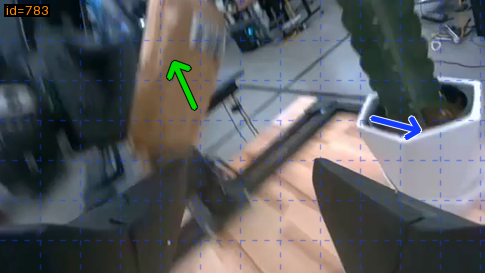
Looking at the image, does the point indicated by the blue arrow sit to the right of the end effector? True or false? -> true
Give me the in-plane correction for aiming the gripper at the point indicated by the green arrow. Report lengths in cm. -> The offset is 3.1 centimeters left and 4.0 centimeters up.
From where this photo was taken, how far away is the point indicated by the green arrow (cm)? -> 10.8 centimeters from the camera.
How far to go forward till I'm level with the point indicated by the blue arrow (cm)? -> Still 21.5 centimeters.
